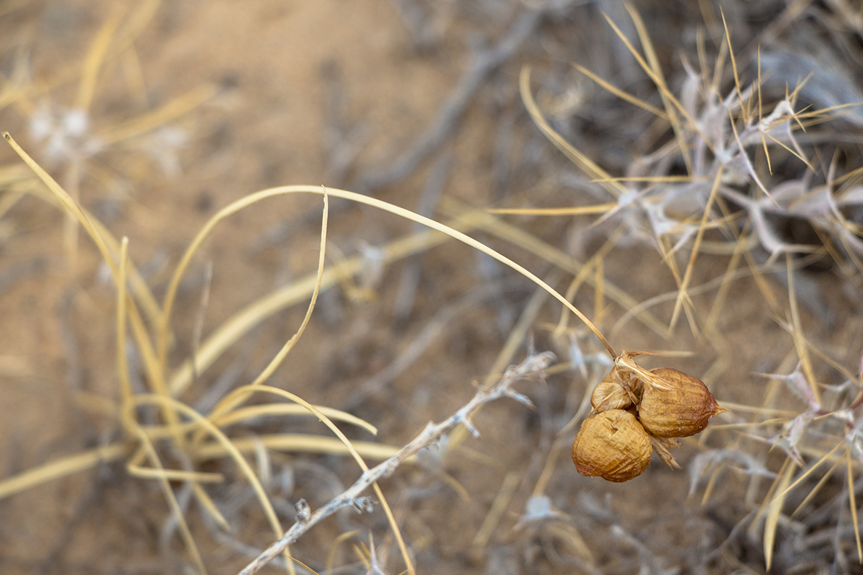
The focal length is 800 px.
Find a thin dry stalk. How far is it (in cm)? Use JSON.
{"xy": [331, 508], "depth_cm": 13.3}
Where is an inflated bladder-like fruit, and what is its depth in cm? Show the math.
Pixel: (676, 404)
Opposite edges: (641, 397), (724, 412)
Apparent span = √((724 - 641)² + (412 - 397)²) = 84 px
Physical span ≈ 1.4 cm
Distance = focal length × physical span / apparent span = 800 × 1.4 / 84 = 13.3 cm
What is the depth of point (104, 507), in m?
0.196
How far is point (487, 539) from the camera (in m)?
0.188
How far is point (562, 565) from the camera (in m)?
0.185
